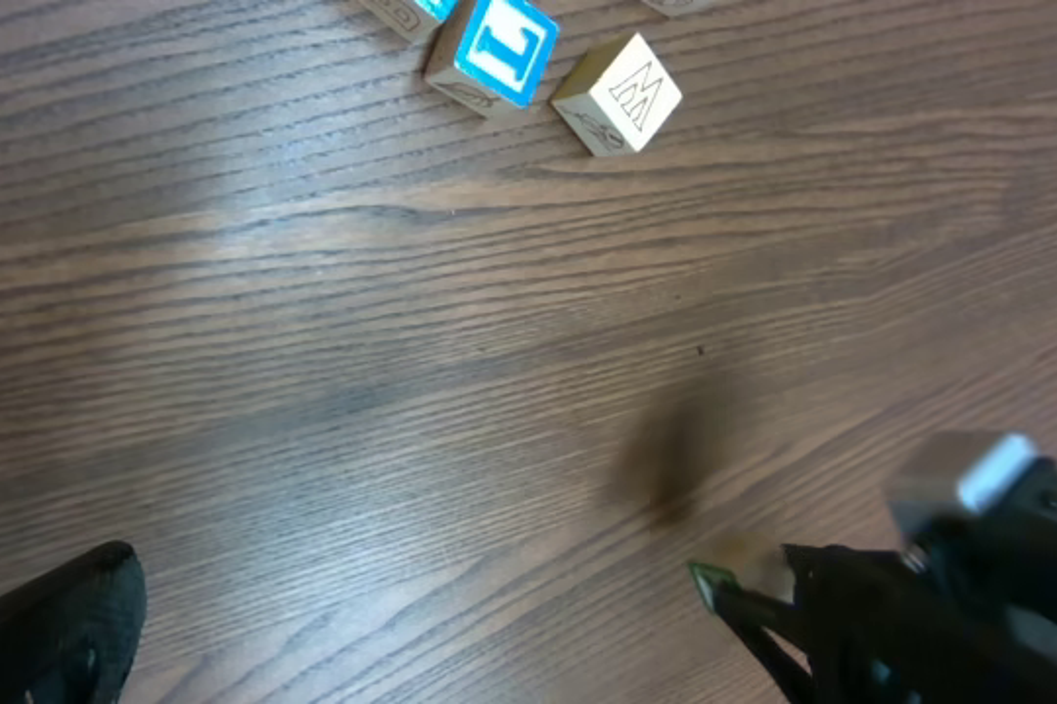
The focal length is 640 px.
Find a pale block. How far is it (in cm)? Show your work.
Position in the image: (615, 98)
Endpoints: (581, 60), (655, 133)
Apparent size = √((655 - 581)² + (133 - 60)²) = 104 px
Real size ≈ 4.0 cm
Depth = focal length × real size / apparent size = 640 × 4.0 / 104 = 24.6 cm
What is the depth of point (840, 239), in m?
0.327
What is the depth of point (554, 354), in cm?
27.5
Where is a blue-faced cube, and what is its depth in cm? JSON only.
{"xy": [498, 38], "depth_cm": 20.4}
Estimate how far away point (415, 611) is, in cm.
27.7
